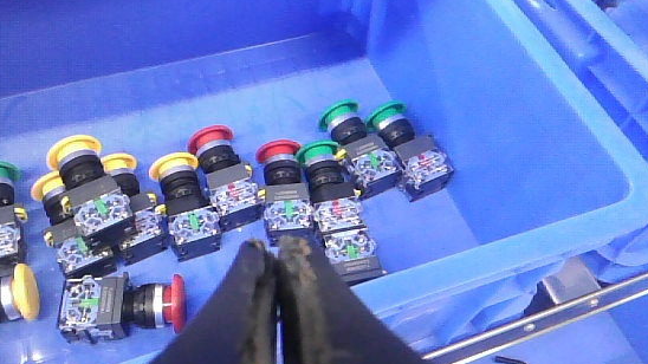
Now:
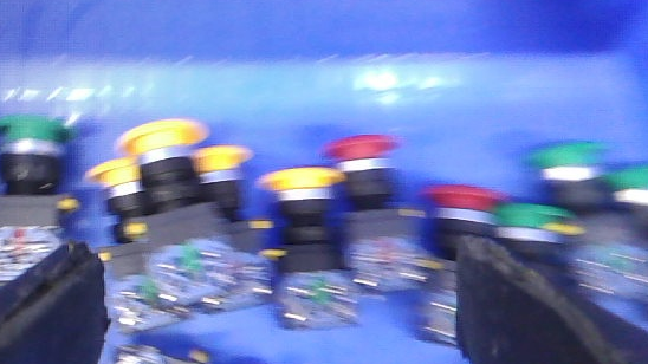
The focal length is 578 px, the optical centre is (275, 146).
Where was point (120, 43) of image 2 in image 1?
[40, 120]
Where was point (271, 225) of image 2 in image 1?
[156, 195]
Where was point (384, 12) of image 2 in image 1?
[214, 66]
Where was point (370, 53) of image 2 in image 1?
[209, 91]
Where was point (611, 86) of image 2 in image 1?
[368, 76]
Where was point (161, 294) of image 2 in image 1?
[85, 231]
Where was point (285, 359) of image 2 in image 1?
[185, 278]
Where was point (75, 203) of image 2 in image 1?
[24, 209]
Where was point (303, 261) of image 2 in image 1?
[179, 207]
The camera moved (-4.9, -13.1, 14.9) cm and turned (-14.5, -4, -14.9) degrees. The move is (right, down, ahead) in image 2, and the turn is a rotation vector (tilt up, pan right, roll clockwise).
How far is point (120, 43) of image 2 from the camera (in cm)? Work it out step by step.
In image 1: (40, 120)
Lens distortion: small
Without the rotation = (40, 120) rotated by (14.5, 4, 14.9) degrees = (108, -85)
Parallax in y = -85 − 43 = -128 px
Pixels from centre = -85 − 146 = -231 px
Depth = (focal length × move down − pixels from centre × move ahead) ÷ parallax = (578 × (-13.1) − (-231) × 14.9) ÷ (-128) = (-7571.8 − (-3441.9)) ÷ (-128) = -4129.9 ÷ (-128) = 32.3 cm
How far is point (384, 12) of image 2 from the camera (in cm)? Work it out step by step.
In image 1: (214, 66)
Lens distortion: small
Without the rotation = (214, 66) rotated by (14.5, 4, 14.9) degrees = (295, -99)
Parallax in y = -99 − 12 = -111 px
Pixels from centre = -99 − 146 = -245 px
Depth = (focal length × move down − pixels from centre × move ahead) ÷ parallax = (578 × (-13.1) − (-245) × 14.9) ÷ (-111) = (-7571.8 − (-3650.5)) ÷ (-111) = -3921.3 ÷ (-111) = 35.3 cm
